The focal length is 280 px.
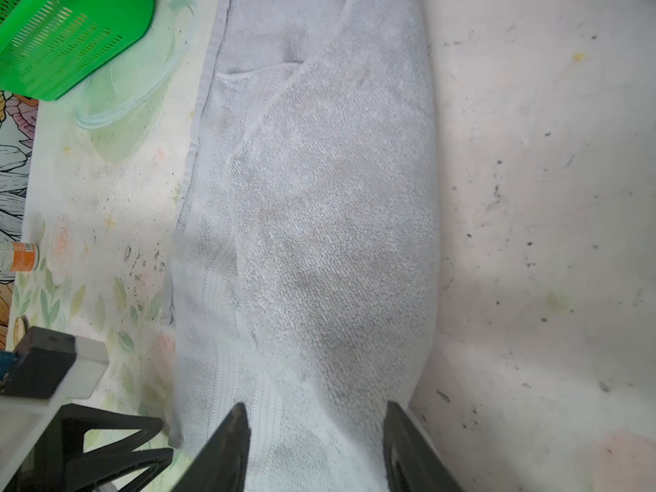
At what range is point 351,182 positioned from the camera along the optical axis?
16.5 cm

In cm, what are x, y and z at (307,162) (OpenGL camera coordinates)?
(-1.3, 4.9, -17.5)

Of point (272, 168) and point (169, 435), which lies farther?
point (169, 435)

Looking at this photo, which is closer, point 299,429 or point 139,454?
point 299,429

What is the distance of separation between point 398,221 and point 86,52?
0.440m

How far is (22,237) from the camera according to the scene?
477 millimetres

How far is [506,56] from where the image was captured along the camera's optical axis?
6.31 inches

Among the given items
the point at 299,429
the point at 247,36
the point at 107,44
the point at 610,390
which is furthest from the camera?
the point at 107,44

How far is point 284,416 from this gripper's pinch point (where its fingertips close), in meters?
0.120

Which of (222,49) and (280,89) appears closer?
(280,89)

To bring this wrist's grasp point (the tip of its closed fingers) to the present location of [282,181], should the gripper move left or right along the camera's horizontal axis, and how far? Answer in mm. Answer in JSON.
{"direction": "left", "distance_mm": 25}

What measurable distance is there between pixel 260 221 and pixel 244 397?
0.135 m

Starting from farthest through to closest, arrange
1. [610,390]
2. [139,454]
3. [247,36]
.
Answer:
[247,36], [139,454], [610,390]

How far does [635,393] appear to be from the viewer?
0.124 m

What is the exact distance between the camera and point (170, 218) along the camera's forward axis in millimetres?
281

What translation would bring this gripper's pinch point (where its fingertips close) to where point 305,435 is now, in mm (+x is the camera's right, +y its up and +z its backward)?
(-10, -66, -90)

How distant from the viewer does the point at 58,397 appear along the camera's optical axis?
15.9 centimetres

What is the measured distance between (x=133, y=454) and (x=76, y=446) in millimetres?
49

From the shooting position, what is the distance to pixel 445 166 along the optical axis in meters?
0.166

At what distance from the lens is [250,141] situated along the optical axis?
211mm

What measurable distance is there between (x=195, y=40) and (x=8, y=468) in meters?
0.352

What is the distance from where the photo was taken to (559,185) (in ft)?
0.472

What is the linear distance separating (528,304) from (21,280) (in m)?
0.724

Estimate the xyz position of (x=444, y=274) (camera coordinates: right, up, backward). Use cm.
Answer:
(6.7, -1.6, -16.1)

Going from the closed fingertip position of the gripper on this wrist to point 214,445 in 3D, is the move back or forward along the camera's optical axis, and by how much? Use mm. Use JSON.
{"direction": "back", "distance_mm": 23}

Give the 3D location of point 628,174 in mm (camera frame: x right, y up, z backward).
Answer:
(136, 30, -133)

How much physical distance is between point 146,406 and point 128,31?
0.395 meters
